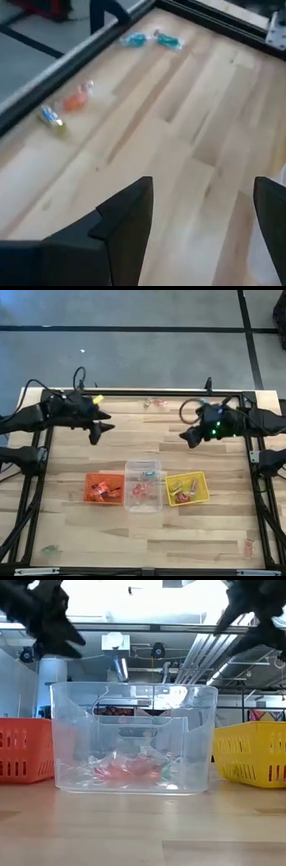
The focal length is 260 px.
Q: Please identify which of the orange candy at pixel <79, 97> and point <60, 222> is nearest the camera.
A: Point <60, 222>
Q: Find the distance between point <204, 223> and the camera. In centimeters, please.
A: Approximately 32.0 centimeters
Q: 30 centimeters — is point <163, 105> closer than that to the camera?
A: No
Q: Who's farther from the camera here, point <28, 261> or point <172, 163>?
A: Point <172, 163>
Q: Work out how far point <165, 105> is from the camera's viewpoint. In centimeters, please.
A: Approximately 43.9 centimeters
